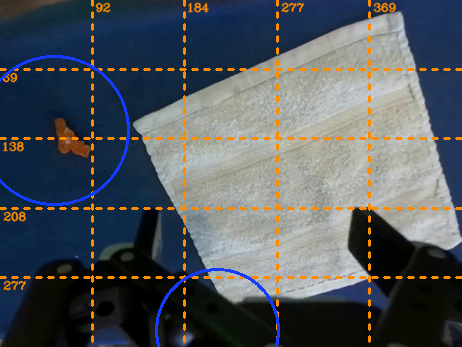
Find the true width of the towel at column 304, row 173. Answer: ~0.234 m.
